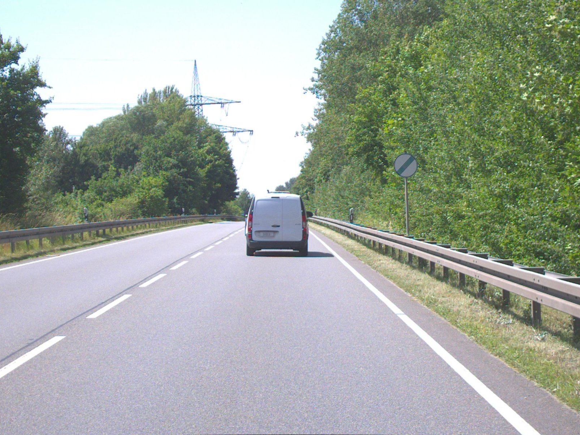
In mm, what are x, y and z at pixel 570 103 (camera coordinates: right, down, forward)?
(4463, -1808, 19764)

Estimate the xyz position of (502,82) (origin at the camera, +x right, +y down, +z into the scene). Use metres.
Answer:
(4.27, -2.69, 24.90)

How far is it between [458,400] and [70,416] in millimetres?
2967

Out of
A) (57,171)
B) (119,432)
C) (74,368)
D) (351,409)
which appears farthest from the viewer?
(57,171)

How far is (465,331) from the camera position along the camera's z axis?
48.1ft

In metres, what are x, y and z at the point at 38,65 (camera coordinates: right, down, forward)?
(-10.50, -6.29, 51.82)

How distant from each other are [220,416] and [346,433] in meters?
1.04

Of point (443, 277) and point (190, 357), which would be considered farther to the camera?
point (443, 277)

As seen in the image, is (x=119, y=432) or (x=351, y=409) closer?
(x=119, y=432)

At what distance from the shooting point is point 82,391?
9.82 metres

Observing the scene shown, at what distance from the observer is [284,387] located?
10108mm

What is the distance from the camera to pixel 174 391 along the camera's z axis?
9804 mm

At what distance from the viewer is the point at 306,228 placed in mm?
33759

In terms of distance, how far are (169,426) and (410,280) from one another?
15.0 metres

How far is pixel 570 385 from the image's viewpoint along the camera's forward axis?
1014cm

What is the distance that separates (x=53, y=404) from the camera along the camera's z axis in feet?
30.3

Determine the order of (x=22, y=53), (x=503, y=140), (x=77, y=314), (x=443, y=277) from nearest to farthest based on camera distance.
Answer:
1. (x=77, y=314)
2. (x=443, y=277)
3. (x=503, y=140)
4. (x=22, y=53)

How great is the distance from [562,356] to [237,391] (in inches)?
138

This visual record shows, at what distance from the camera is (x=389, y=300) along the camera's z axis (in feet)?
62.2

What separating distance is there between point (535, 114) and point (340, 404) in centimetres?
1547

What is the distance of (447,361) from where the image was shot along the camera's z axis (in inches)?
466

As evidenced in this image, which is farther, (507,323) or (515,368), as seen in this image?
(507,323)

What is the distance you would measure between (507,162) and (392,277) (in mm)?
3334
